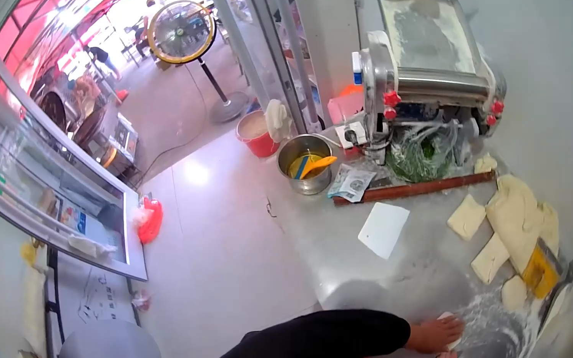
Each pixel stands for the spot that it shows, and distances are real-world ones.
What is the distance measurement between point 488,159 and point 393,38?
48.2cm

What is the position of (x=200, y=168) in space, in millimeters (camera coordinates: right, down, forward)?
(-749, -88, 1953)

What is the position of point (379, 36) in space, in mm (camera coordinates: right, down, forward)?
(219, -336, 453)

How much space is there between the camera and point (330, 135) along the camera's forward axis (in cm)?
76.9

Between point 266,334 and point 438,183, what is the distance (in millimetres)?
595

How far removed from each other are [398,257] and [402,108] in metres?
0.411

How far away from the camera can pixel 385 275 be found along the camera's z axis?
52.8 cm

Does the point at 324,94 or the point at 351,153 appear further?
the point at 324,94

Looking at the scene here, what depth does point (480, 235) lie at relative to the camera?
487 millimetres

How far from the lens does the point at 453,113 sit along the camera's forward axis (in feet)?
1.989

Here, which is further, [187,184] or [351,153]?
[187,184]

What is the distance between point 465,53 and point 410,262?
1.853 ft

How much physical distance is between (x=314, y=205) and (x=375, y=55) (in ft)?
1.445

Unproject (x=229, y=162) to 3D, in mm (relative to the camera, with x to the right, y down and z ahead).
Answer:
(-468, -130, 1882)

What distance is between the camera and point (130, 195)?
1.775 meters

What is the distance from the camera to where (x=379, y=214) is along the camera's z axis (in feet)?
2.012

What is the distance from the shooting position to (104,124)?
179.2 centimetres

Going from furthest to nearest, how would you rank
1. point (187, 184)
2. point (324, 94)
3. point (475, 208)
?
point (187, 184) > point (324, 94) > point (475, 208)

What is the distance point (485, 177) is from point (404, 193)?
29.8 centimetres

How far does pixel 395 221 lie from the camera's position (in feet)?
1.927

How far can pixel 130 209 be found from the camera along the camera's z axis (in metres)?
1.679

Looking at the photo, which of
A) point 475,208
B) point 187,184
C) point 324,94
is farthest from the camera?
point 187,184
